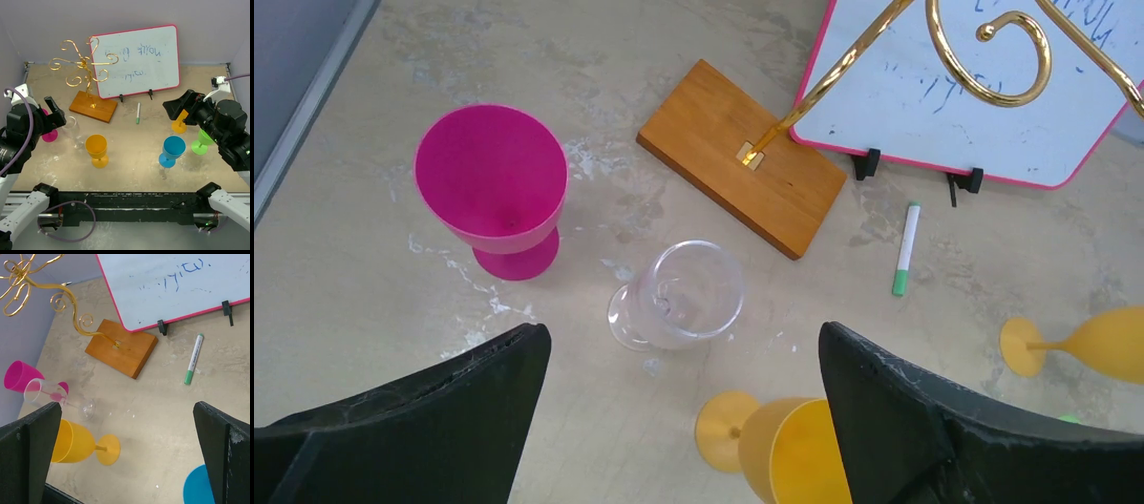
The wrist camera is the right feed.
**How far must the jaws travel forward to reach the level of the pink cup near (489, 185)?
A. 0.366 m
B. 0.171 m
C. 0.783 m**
B

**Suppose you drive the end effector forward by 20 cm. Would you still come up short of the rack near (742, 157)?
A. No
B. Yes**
B

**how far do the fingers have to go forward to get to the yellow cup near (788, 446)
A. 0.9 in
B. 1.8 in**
B

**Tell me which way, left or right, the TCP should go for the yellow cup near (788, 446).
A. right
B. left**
A

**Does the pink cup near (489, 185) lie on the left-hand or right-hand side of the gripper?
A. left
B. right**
A

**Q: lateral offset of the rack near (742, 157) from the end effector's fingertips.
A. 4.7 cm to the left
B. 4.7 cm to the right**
B

